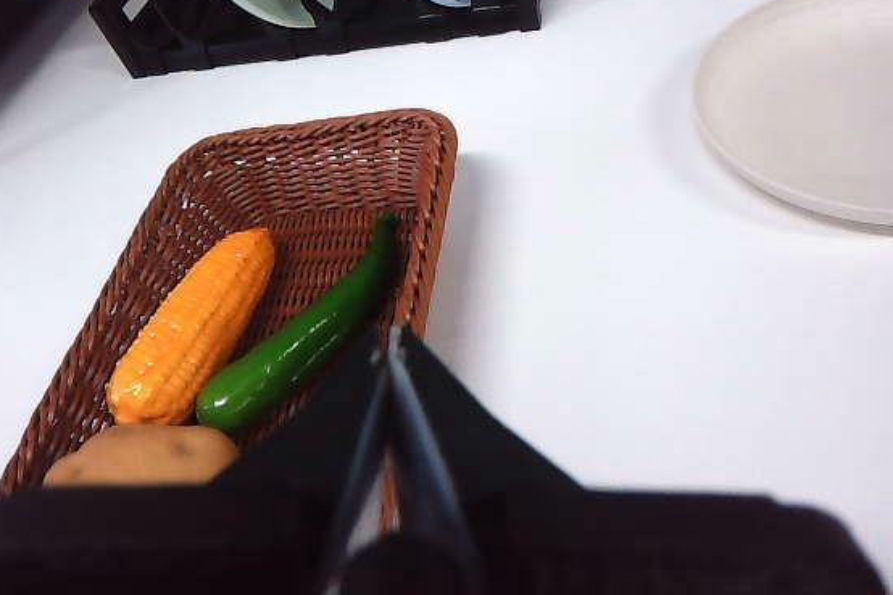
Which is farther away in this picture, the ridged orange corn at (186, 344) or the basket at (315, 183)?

the basket

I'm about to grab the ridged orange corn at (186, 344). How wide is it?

5 centimeters

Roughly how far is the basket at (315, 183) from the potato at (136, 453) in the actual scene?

21 centimeters

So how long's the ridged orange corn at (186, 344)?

13 centimeters

